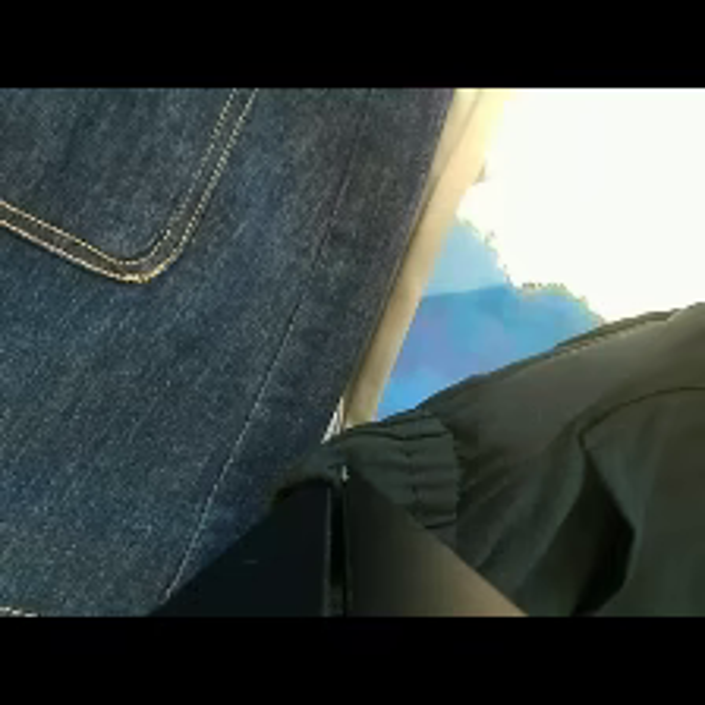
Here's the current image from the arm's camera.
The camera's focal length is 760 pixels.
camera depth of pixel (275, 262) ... 28 cm.
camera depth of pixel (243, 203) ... 28 cm.
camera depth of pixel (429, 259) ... 31 cm.
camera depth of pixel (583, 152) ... 31 cm.
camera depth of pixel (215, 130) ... 27 cm.
